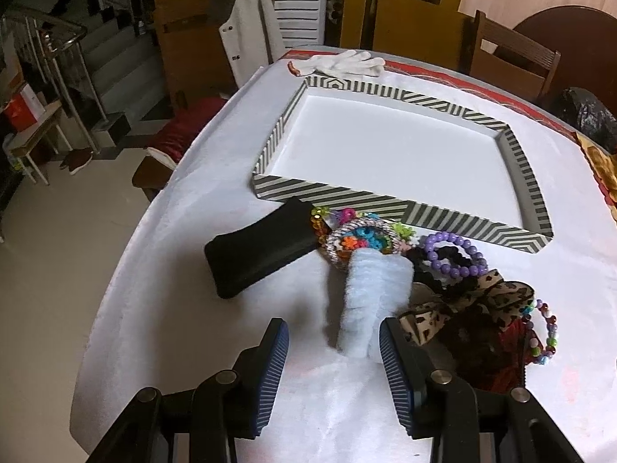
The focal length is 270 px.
Input: If this photo were rotated 90 degrees clockwise, would the black pouch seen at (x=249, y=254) be above or below the light blue fuzzy roll?
Output: Above.
Input: With only the camera's flash as light, would the black pouch receive less flash light than the white glove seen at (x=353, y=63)?
Output: No.
Input: If the photo is rotated 90 degrees clockwise, which ends up farther left: the white glove or the black pouch?
Output: The black pouch.
Input: A rope from the camera is just long enough to reach the light blue fuzzy roll. Would it reach the white glove too?
Output: No.
Input: Suppose a gust pushed the black pouch leftward in the camera's view. Would that bring it nearer to the light blue fuzzy roll side to side?
Output: No.
Input: If this image loads line by line from the bottom up, which of the white glove or the light blue fuzzy roll appears on screen first?
Output: The light blue fuzzy roll.
